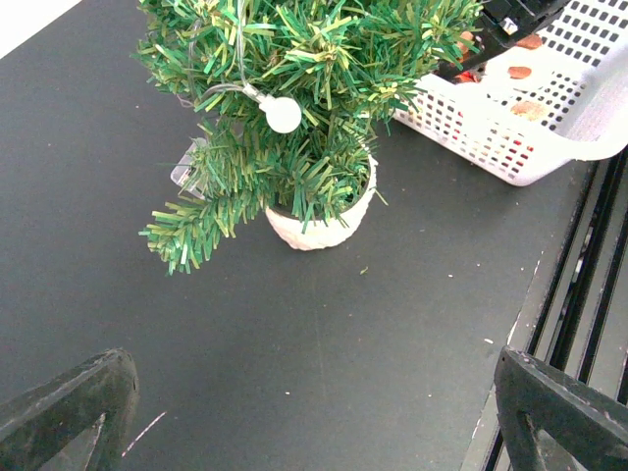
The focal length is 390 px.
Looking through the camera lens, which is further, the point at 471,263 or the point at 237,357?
the point at 471,263

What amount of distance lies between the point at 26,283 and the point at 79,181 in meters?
0.118

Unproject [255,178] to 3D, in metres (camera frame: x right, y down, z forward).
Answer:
(-0.035, -0.035, 0.227)

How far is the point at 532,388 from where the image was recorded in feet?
0.256

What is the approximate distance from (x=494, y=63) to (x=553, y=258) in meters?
0.233

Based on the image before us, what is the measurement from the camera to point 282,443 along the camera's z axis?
0.289 m

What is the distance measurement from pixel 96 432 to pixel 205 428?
241mm

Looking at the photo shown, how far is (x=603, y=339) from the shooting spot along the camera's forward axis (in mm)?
312

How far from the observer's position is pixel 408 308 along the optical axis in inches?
13.05

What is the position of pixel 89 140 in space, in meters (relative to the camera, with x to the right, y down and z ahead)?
(-0.258, -0.112, 0.438)

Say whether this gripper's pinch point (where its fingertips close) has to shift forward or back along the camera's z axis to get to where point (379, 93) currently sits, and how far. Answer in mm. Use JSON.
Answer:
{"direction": "forward", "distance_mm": 67}

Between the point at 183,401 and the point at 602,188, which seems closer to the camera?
the point at 183,401

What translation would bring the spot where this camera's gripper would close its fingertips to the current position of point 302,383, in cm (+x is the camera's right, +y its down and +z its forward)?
(-1.1, 8.2, 21.2)

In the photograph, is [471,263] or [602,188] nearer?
[471,263]

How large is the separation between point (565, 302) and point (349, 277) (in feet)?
0.618

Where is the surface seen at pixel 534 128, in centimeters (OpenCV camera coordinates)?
(16.3, -8.2, 28.5)

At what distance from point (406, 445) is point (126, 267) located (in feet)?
0.943

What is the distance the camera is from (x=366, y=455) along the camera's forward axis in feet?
0.926

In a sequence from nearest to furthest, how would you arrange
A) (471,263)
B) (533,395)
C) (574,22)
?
(533,395) → (471,263) → (574,22)

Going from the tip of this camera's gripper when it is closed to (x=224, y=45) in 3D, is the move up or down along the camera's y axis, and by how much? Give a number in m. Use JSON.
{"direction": "up", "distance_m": 0.112}

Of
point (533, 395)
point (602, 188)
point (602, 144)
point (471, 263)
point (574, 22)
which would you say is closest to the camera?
point (533, 395)

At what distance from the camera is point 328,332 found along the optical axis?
0.325 m

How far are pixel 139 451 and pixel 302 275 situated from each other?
18.7cm

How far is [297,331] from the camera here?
32.7cm

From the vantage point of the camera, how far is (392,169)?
399 mm

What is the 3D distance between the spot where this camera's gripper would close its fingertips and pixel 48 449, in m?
0.055

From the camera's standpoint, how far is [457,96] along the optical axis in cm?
30.7
